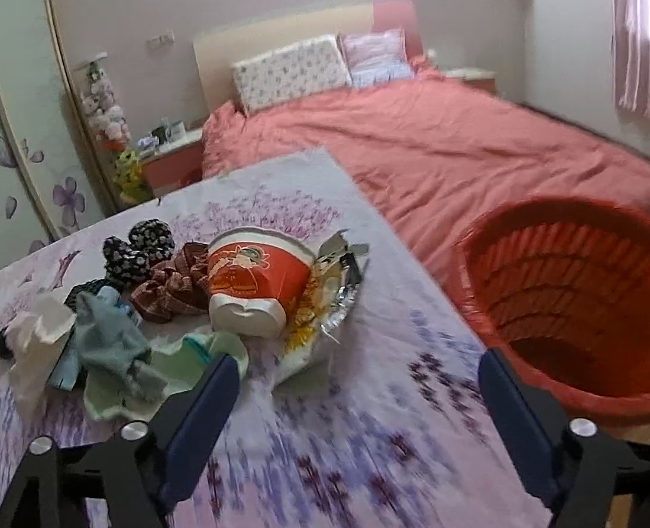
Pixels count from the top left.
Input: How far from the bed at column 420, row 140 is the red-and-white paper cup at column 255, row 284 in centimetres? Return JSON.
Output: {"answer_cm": 112.5}
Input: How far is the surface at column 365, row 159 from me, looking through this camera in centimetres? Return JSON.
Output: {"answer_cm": 113.7}
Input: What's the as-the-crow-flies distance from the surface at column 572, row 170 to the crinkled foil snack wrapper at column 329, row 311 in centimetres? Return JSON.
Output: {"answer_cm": 97.2}
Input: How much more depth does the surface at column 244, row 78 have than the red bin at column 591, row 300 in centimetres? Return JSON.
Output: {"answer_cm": 149.8}
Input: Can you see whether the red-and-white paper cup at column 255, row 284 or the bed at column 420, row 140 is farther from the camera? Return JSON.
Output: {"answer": "bed"}
